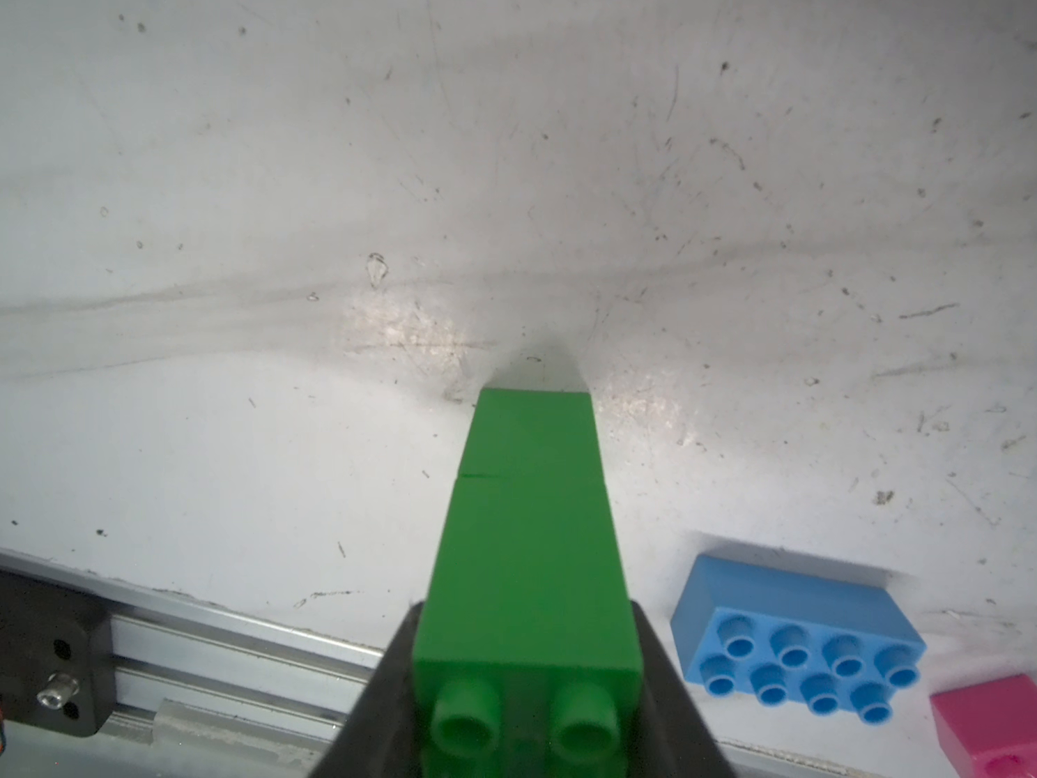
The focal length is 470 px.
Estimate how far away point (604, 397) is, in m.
0.133
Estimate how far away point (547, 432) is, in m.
0.114
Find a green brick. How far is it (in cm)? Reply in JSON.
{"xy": [527, 651], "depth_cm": 6.5}
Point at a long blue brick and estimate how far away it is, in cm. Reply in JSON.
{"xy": [778, 636], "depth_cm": 13.6}
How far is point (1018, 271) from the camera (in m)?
0.114
